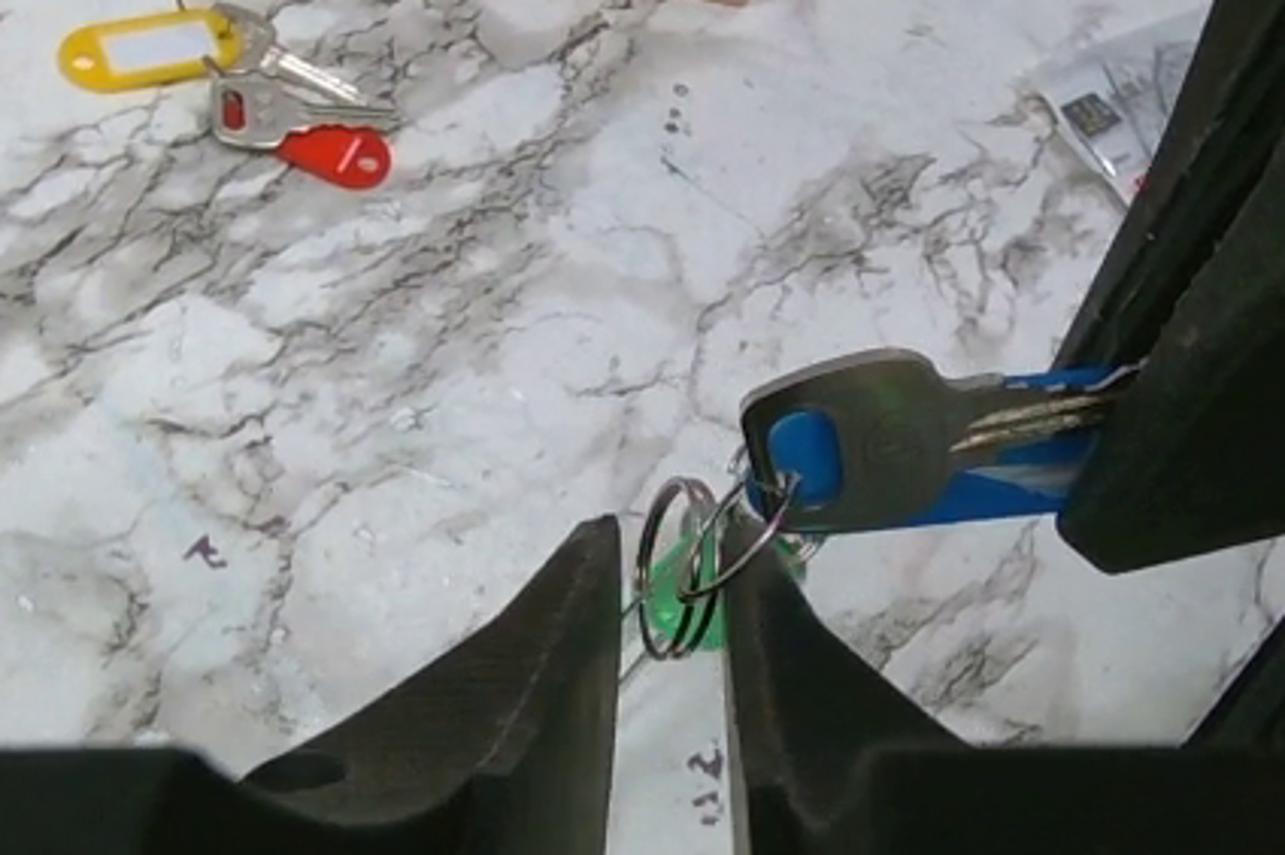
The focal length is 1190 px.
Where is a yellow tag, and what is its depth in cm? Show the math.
Pixel: (159, 50)
Endpoints: (59, 66), (238, 36)
Apparent size = sqrt((238 - 59)^2 + (66 - 36)^2) = 181 px
Real size ≈ 4.9 cm
Depth = focal length * real size / apparent size = 1190 * 4.9 / 181 = 32.2 cm
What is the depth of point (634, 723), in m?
0.307
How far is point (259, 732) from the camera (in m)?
0.272
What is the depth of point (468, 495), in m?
0.318
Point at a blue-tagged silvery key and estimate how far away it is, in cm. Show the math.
Pixel: (868, 444)
Endpoints: (745, 453), (1104, 418)
Apparent size = sqrt((1104 - 745)^2 + (453 - 418)^2) = 361 px
Real size ≈ 3.6 cm
Depth = focal length * real size / apparent size = 1190 * 3.6 / 361 = 11.9 cm
